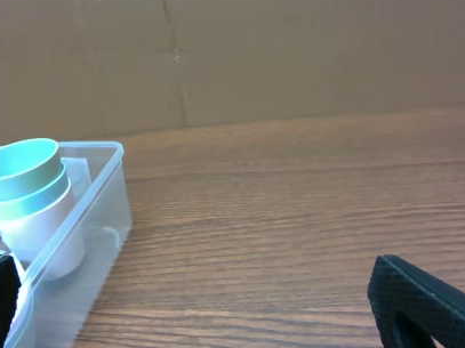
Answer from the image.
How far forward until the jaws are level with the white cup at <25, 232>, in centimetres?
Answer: Roughly 18.2 cm
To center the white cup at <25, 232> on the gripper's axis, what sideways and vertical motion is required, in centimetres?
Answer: Left by 14.1 cm, down by 13.1 cm
